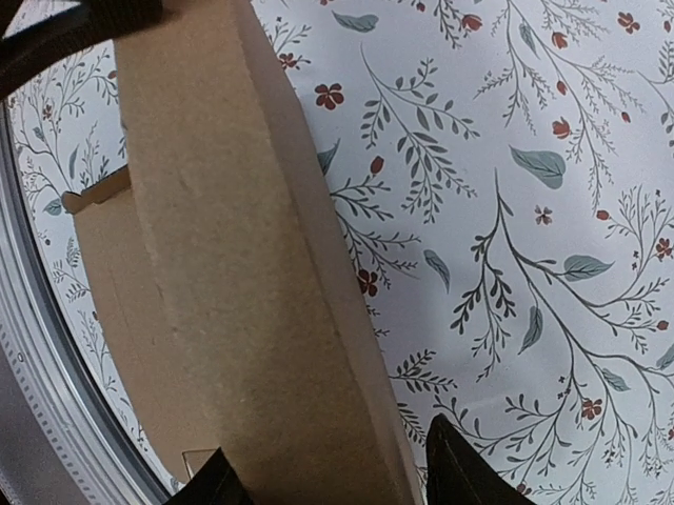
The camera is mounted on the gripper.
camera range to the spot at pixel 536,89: 6 inches
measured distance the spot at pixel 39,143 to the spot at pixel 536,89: 16 inches
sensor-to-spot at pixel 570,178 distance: 6 inches
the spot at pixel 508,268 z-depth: 7 inches
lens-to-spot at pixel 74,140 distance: 9 inches
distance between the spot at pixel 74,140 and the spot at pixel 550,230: 14 inches
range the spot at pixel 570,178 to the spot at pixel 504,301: 3 inches
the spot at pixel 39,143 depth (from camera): 10 inches
